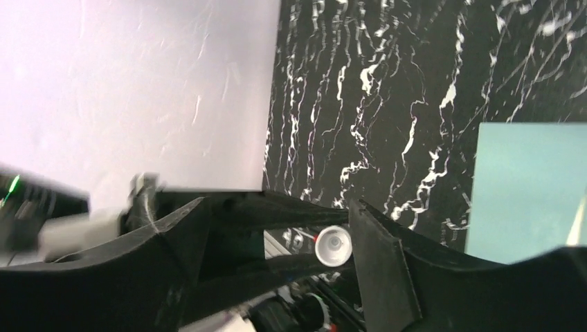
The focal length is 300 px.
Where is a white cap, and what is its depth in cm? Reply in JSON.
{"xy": [333, 249], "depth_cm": 15.9}
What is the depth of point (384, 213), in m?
0.422
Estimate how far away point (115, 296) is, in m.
0.068
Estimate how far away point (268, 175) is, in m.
0.675
